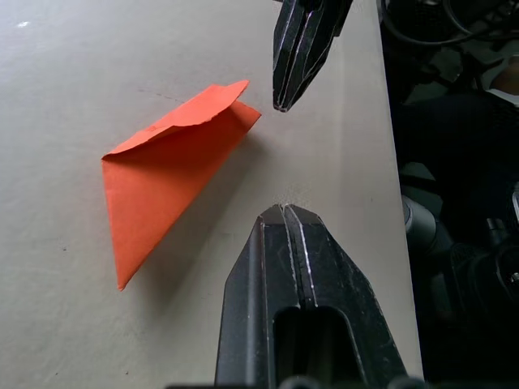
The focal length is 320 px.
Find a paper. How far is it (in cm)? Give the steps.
Pixel: (156, 172)
Edge pixels: (126, 140), (196, 195)
Span in pixels = √((196 − 126)² + (195 − 140)²) = 89 px
Actual span ≈ 4.5 cm
Depth = focal length × actual span ÷ span in pixels = 320 × 4.5 ÷ 89 = 16.2 cm
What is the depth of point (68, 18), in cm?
25.2
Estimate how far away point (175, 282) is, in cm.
14.5
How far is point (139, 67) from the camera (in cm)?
23.9
